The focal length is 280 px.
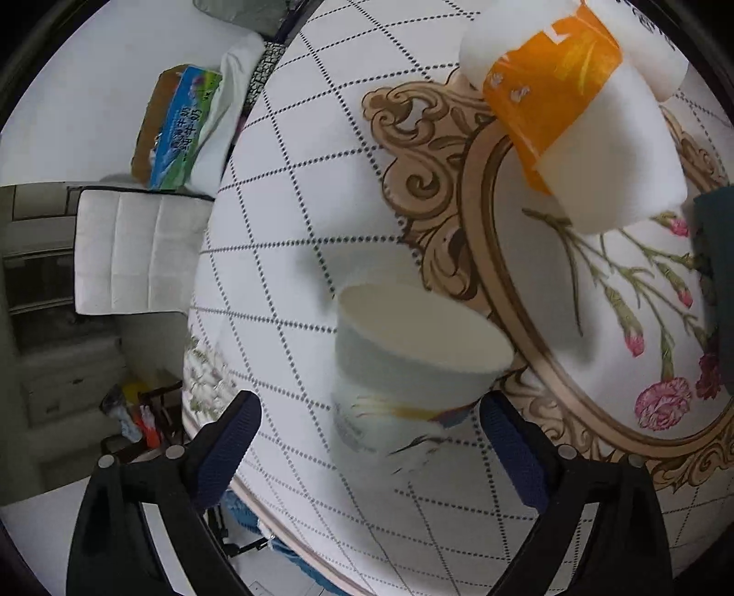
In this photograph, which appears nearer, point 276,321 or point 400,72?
point 400,72

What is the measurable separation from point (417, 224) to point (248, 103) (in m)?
0.709

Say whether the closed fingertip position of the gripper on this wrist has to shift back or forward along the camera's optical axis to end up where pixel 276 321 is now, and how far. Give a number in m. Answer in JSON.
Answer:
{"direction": "forward", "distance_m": 0.079}

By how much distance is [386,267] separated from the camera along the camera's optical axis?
0.159 metres

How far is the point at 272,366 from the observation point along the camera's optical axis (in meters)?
0.221

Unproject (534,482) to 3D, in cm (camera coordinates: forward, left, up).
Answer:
(6.4, -5.1, -5.3)

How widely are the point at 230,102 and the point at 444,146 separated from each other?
704 mm

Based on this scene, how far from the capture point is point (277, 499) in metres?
0.262

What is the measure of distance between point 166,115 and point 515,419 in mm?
884

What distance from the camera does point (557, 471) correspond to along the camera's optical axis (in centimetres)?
6.0

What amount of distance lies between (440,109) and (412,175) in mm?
46

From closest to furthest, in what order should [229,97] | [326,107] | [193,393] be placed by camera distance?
[326,107]
[193,393]
[229,97]

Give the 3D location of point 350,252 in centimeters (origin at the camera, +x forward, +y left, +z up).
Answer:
(16.8, 1.1, 3.6)

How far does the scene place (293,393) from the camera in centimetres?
21.4

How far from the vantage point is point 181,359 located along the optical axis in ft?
6.085

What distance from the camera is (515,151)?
0.371 ft

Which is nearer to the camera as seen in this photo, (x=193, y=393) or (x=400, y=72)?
(x=400, y=72)

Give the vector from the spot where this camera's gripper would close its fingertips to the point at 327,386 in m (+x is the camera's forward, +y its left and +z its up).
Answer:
(0.065, 0.030, -0.019)

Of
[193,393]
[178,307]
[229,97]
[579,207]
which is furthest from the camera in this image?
[178,307]

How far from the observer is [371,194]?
0.157 metres

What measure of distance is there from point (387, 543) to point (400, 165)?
300mm

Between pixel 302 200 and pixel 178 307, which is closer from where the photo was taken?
pixel 302 200

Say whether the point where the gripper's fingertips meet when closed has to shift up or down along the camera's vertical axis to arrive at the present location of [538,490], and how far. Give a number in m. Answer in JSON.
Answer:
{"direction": "down", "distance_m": 0.019}

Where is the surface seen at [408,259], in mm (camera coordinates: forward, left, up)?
(152, -21, 28)

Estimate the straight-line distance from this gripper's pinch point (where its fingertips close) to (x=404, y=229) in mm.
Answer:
85

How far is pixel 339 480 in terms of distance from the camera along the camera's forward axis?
0.208m

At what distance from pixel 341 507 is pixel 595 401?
223 millimetres
